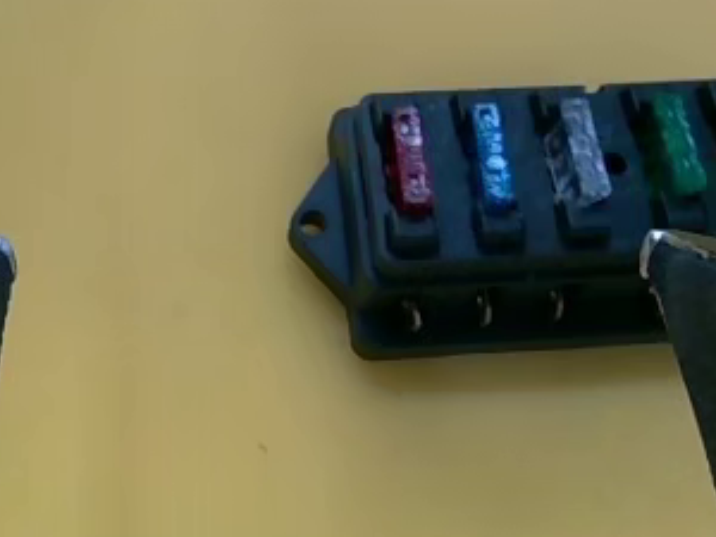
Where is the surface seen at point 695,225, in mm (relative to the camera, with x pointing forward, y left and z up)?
(167, -57, 8)

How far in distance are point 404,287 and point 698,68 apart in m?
0.099

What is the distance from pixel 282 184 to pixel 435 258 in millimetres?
43

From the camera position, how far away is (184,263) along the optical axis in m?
0.181

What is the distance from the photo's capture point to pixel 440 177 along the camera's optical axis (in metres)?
0.167

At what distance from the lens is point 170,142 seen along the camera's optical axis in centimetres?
19.0

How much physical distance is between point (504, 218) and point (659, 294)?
0.177 feet

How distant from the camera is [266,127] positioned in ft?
0.638

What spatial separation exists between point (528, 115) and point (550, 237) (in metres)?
0.024

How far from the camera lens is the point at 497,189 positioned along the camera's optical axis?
160mm

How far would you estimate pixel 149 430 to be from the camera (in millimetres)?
169

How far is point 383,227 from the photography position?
162 mm

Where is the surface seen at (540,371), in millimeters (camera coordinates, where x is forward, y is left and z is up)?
(184, -34, -19)

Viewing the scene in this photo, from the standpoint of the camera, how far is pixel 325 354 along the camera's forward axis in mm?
179

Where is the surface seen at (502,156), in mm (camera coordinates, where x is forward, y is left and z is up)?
(164, -24, 19)

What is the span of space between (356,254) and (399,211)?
0.015 metres

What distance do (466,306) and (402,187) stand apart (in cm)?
2.8

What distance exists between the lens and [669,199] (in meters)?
0.167
